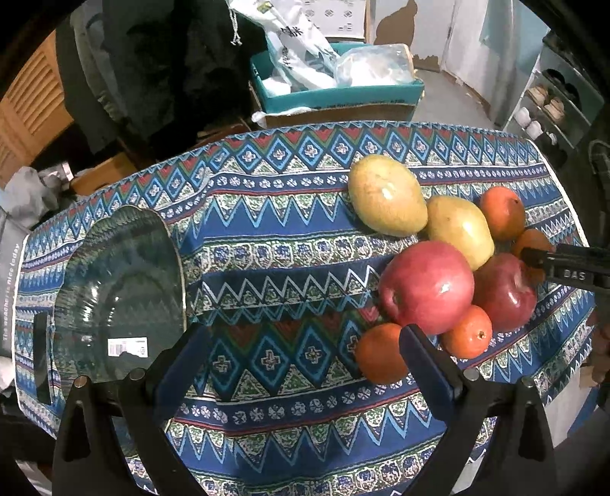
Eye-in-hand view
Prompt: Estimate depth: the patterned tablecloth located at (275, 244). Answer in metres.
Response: 0.202 metres.

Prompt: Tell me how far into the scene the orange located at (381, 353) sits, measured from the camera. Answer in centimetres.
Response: That's 14.1 centimetres.

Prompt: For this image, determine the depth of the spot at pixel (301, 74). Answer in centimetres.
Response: Approximately 37.3 centimetres.

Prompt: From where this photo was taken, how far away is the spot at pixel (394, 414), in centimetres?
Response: Close to 14.9 centimetres.

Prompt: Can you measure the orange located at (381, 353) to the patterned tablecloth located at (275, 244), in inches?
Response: About 4.9 inches apart.

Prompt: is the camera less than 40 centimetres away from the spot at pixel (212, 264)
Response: yes

